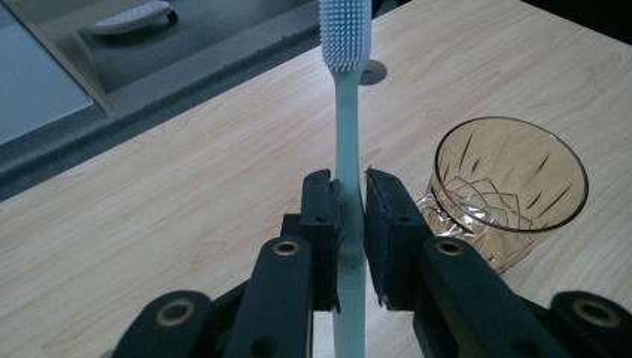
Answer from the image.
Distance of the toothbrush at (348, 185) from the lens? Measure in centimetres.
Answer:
10.4 cm.
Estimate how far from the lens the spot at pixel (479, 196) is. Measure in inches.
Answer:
10.3 in.
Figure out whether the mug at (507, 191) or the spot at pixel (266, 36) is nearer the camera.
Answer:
The mug at (507, 191).
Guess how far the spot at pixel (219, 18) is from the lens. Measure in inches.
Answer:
67.2 in.
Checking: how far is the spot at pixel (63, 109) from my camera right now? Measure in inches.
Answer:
49.7 in.
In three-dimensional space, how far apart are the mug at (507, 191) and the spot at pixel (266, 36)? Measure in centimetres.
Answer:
154.5 cm.
